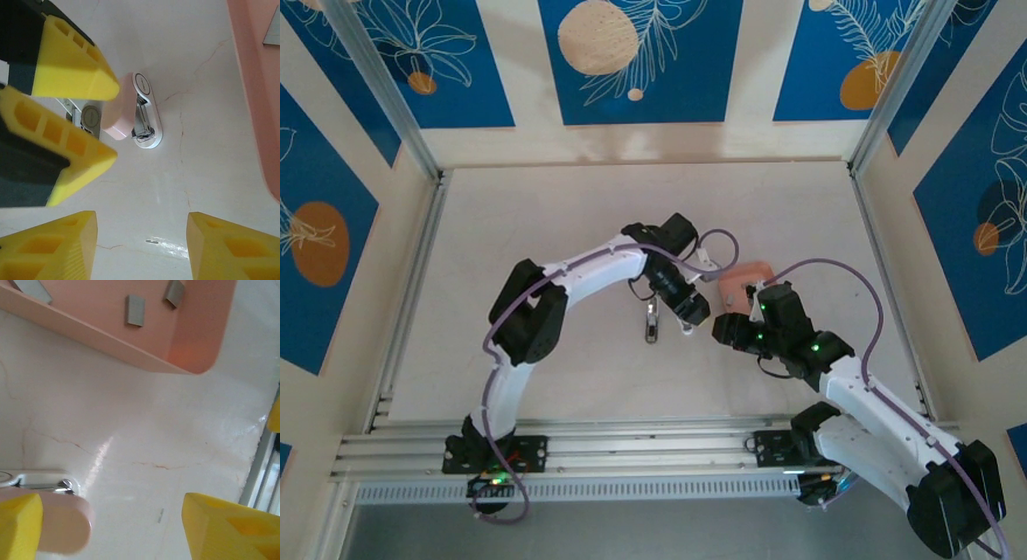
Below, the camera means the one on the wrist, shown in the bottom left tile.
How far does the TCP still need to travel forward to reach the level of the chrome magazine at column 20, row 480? 3.2 centimetres
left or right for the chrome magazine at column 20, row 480 Left
